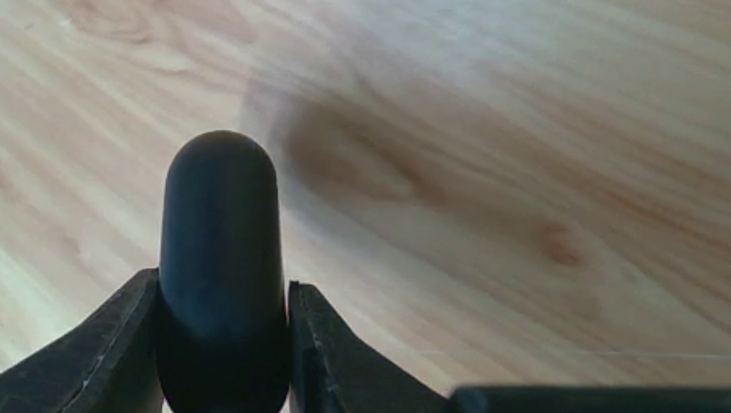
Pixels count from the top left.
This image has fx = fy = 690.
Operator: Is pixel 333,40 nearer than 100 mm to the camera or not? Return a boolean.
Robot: False
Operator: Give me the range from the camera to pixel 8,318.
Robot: Approximately 316 mm.
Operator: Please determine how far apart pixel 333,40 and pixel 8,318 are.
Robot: Approximately 255 mm.
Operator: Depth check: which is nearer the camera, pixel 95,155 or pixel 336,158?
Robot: Pixel 336,158.
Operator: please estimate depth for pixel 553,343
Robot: Approximately 148 mm.
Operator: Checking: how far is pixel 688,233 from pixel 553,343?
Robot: Approximately 37 mm.
